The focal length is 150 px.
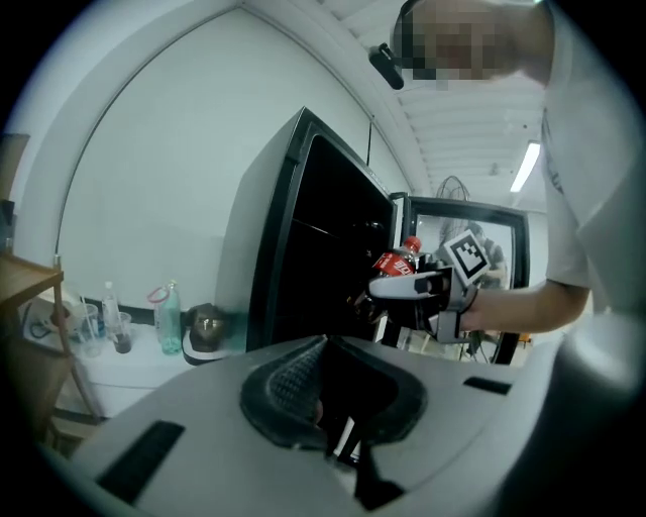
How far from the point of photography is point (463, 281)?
0.15 meters

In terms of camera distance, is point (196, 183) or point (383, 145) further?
point (383, 145)

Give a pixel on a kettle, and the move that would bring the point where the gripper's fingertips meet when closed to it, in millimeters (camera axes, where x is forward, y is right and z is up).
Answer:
(207, 326), offset (360, -453, -209)

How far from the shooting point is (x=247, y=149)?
61.9 cm

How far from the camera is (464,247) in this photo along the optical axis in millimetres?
169

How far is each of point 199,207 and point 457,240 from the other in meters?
0.82

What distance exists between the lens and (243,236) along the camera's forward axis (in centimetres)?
23.9

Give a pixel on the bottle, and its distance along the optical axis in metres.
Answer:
[395, 266], 0.211 metres

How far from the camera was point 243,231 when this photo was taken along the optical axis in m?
0.24

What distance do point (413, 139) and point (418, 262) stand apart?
262.9 cm

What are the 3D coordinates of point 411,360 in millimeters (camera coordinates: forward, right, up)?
(63, 45, -53)

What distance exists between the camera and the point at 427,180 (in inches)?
101.12

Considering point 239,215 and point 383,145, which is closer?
point 239,215

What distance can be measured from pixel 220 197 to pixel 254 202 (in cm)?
52.5

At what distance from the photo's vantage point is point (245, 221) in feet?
0.81

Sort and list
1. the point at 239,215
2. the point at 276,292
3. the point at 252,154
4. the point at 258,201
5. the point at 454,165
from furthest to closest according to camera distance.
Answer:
the point at 454,165, the point at 252,154, the point at 239,215, the point at 258,201, the point at 276,292

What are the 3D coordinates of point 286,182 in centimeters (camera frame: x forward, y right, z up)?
(18.3, -4.9, 9.9)

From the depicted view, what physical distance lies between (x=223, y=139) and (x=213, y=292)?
28.12 inches

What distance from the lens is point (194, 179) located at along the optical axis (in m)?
0.48
